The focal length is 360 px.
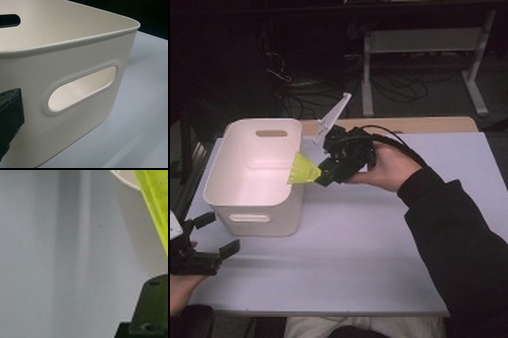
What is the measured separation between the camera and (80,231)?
1.084 feet

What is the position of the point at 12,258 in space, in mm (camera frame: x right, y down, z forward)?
(-58, 5, 333)

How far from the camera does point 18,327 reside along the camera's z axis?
30.6cm

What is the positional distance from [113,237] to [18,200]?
3.81 inches

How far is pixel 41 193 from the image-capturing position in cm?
35.5

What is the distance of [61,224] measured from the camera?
337mm

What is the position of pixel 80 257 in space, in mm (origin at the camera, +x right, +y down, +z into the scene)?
(-1, 3, 320)

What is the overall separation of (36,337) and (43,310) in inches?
0.85

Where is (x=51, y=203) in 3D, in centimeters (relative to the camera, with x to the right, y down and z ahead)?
(-2.7, -4.6, 34.9)

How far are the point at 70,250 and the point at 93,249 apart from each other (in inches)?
0.78

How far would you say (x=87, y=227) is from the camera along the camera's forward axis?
1.084 feet

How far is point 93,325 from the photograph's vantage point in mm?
292

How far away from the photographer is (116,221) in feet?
1.07

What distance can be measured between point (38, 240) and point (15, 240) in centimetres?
2.0

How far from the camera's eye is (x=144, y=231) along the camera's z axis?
0.21 meters

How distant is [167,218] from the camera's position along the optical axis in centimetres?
8.4

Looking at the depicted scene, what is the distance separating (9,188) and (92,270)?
0.382ft
